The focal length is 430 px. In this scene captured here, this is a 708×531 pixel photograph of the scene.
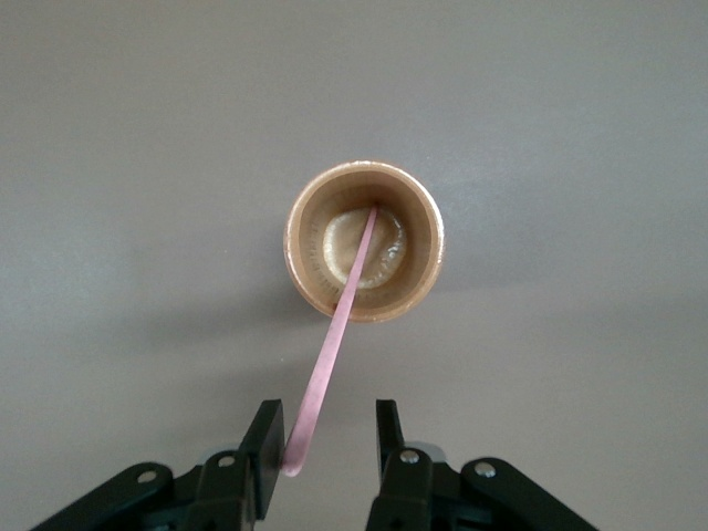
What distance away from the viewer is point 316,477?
13.63 inches

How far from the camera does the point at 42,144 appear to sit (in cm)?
33.9

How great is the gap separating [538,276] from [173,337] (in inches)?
11.64

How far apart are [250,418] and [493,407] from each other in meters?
0.196

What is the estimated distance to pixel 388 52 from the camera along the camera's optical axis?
0.332 m

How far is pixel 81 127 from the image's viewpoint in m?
0.338

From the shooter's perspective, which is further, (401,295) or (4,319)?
(4,319)

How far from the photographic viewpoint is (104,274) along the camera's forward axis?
342mm

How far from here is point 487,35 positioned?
1.084 ft

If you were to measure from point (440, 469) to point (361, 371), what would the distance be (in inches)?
8.93

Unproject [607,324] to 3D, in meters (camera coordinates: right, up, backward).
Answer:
(0.200, -0.046, -0.338)

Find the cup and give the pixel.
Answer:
(366, 256)

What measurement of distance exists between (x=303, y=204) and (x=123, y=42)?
24.6 cm

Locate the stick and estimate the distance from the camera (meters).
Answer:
(332, 352), 0.195 meters

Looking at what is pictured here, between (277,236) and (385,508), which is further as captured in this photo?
(277,236)

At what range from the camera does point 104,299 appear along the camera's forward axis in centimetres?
34.3

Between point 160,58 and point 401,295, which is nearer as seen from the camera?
point 401,295

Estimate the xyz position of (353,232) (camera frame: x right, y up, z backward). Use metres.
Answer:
(-0.002, 0.026, -0.325)

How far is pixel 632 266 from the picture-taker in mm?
336
